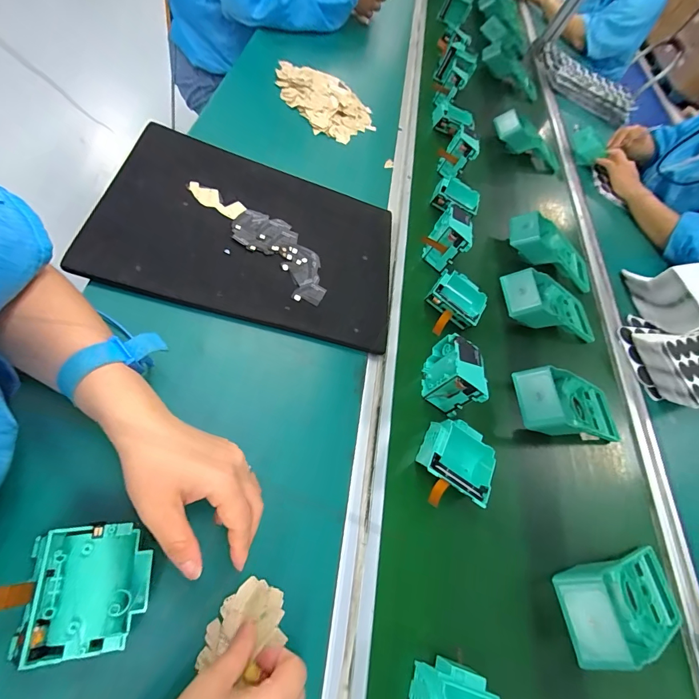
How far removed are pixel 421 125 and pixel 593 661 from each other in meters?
0.924

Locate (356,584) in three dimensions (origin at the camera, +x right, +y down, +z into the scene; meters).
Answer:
(0.006, 0.211, 0.332)

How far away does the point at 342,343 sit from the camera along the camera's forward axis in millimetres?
429

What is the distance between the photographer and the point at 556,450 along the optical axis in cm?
50.4

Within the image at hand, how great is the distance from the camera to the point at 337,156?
34.09 inches

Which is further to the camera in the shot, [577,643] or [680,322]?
[680,322]

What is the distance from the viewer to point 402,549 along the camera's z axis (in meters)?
0.387

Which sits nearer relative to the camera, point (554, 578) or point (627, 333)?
point (554, 578)

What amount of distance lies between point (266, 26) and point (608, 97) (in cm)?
113.0

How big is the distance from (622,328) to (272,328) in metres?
0.626

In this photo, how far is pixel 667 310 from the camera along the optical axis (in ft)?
2.222

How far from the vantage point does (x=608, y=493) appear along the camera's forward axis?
0.491m

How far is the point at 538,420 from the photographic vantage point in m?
0.461

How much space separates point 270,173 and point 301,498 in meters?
0.422

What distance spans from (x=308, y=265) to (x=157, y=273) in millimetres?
168

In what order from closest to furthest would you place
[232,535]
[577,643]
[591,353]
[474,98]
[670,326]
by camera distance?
[232,535]
[577,643]
[591,353]
[670,326]
[474,98]

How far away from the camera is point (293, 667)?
245 mm

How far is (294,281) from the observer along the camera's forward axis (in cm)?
44.2

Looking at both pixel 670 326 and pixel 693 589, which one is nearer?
pixel 693 589

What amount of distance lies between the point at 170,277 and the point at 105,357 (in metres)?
0.142

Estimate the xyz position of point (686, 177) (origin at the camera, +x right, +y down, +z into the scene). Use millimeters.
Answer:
(828, -423, 907)

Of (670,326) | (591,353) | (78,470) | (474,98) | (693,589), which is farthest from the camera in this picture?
(474,98)

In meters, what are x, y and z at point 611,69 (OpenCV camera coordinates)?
(1.133, -1.212, 1.599)
